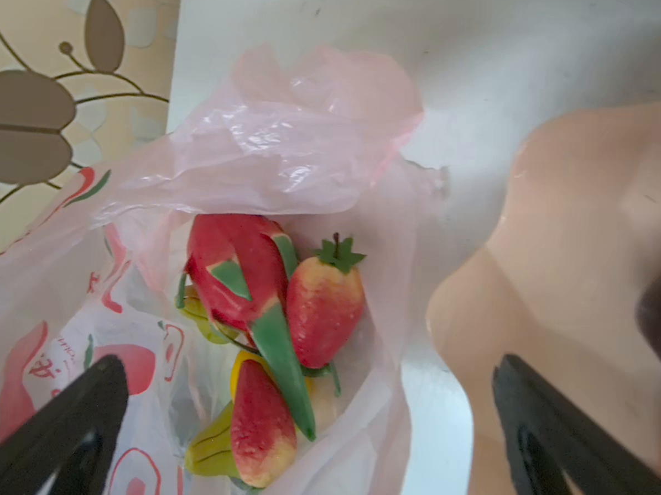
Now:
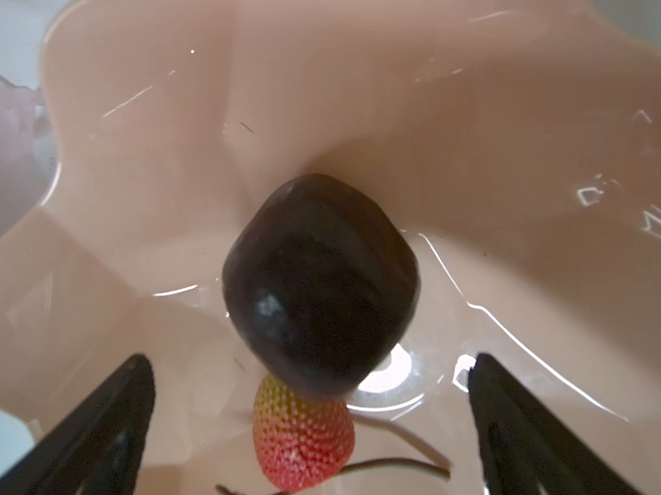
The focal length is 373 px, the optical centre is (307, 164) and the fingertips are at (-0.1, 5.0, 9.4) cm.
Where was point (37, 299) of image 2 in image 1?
[477, 311]
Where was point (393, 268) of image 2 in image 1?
out of view
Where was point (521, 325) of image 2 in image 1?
out of view
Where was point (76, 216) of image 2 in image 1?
[506, 255]
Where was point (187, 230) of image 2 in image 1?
[585, 275]
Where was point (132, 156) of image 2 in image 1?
[550, 216]
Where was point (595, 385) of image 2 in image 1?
out of view
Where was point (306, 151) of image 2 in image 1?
out of view
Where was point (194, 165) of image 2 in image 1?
[596, 225]
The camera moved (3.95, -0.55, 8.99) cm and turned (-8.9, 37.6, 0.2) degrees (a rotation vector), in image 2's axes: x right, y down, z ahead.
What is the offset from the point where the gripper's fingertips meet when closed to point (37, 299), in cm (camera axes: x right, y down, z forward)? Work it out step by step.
Same point in image 1: (477, 311)
Lens distortion: small
Without the rotation = (477, 311) rotated by (8.9, -37.6, -0.2) degrees = (218, 239)
Disparity in x = 218 - 37 = 181 px
Pixels from centre = 218 - 307 = -89 px
Depth = (focal length * move right - pixels from centre * move ahead) / disparity = (373 * 3.95 - (-89) * 8.99) / 181 = (1473.35 - (-800.11)) / 181 = 2273.46 / 181 = 12.6 cm
Right of the camera ~ -9.2 cm
Down from the camera ~ 4.3 cm
Offset = (right, down, depth) - fingertips = (-9.2, 4.3, 12.6) - (-0.1, 5.0, 9.4) = (-9.1, -0.7, 3.2) cm
Between the fingers? no
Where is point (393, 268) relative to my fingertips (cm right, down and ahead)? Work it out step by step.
Same point in image 1: out of view, so can't triangulate
Depth by eye ~ 10.8 cm
Right of the camera ~ 2.5 cm
Down from the camera ~ 2.8 cm
Offset = (right, down, depth) - fingertips = (2.5, 2.8, 10.8) - (-0.1, 5.0, 9.4) = (2.6, -2.2, 1.4) cm
Between the fingers? no
